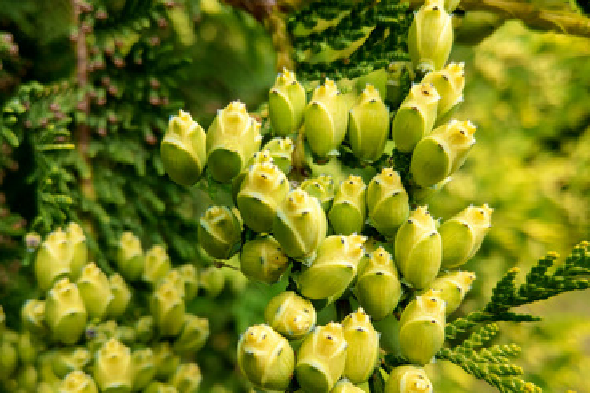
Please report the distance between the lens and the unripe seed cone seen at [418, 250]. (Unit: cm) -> 11.8 cm.
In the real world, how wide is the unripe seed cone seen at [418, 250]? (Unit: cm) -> 0.6 cm.
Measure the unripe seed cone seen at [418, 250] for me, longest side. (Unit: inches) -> 0.4 in.
